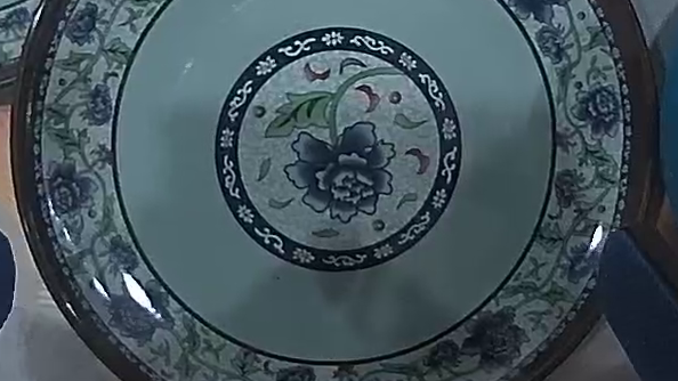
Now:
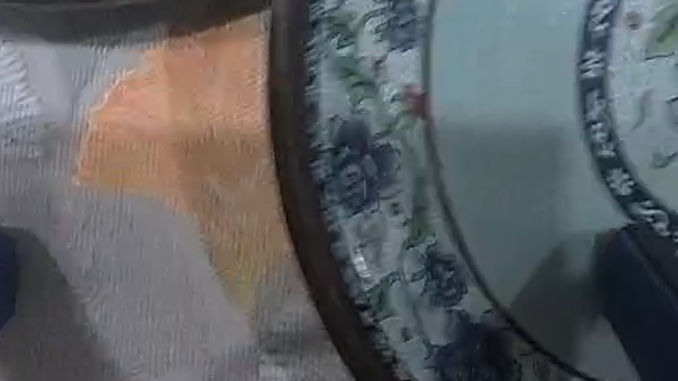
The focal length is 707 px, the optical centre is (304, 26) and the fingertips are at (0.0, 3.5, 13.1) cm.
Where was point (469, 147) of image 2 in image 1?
[139, 183]
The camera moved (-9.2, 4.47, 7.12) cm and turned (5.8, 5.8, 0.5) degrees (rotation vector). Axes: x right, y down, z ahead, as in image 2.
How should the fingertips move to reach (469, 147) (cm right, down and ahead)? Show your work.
In image 1: (139, 183)
Lens distortion: small
Corrected for the turn = (139, 183) rotated by (-5.8, -5.8, -0.5) degrees = (57, 268)
Shift in x = 57 − 469 = -412 px
Pixels from centre = 57 − 304 = -247 px
Depth = (focal length × move right − pixels from centre × move ahead) ÷ shift = (707 × (-9.2) − (-247) × 7.12) ÷ (-412) = (-6504.4 − (-1758.64)) ÷ (-412) = -4745.76 ÷ (-412) = 11.5 cm
Right of the camera = (x − centre x) × depth ÷ focal length = (469 − 304) × 11.5 ÷ 707 = 2.7 cm
Down from the camera = (y − centre y) × depth ÷ focal length = (147 − 26) × 11.5 ÷ 707 = 2.0 cm
Offset = (right, down, depth) − fingertips = (2.7, 2.0, 11.5) − (0.0, 3.5, 13.1) = (2.7, -1.5, -1.6) cm
Would the fingertips close on that exact spot? no
